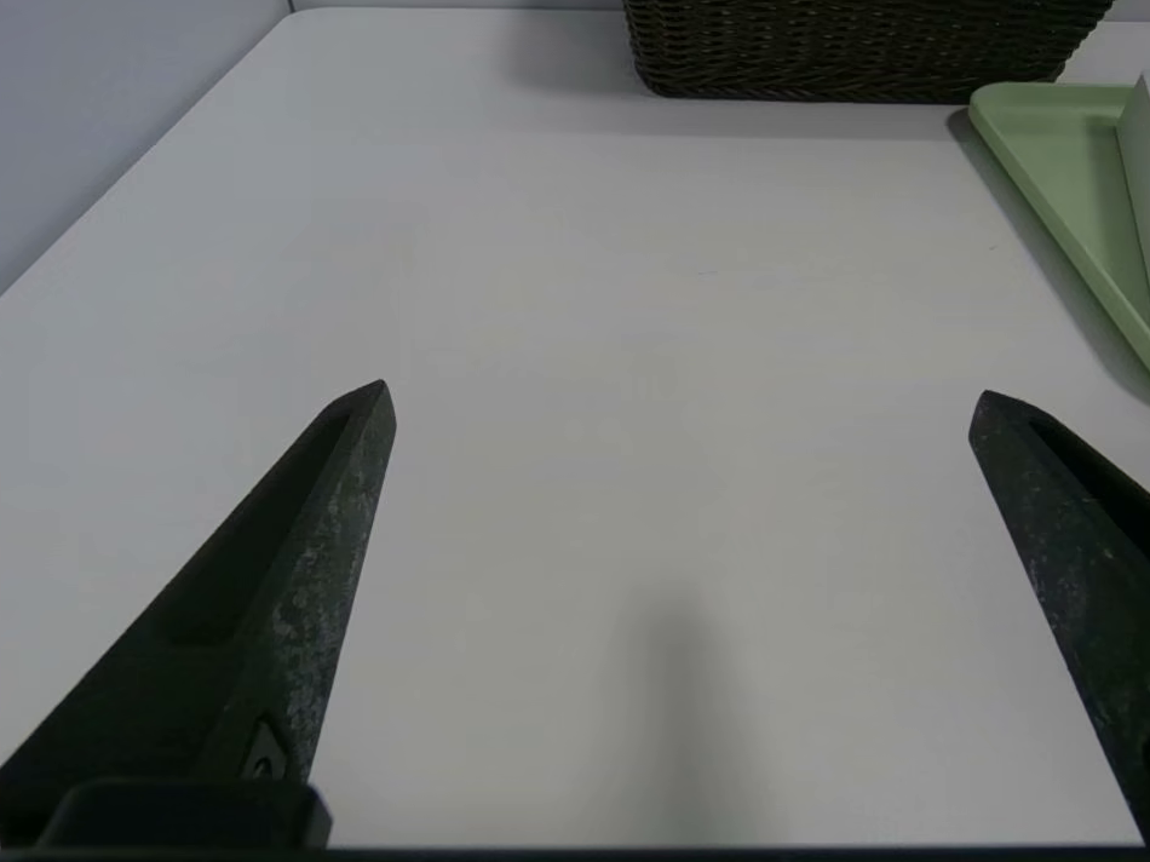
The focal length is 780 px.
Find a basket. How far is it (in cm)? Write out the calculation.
Pixel: (811, 46)
Endpoints: (632, 46), (1076, 46)
Size in pixels = 1076 - 632 = 444 px
Real size ~ 23.5 cm
Depth = focal length * real size / size in pixels = 780 * 23.5 / 444 = 41.3 cm
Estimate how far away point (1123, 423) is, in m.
0.253
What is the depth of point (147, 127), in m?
0.407
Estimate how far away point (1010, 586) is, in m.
0.208
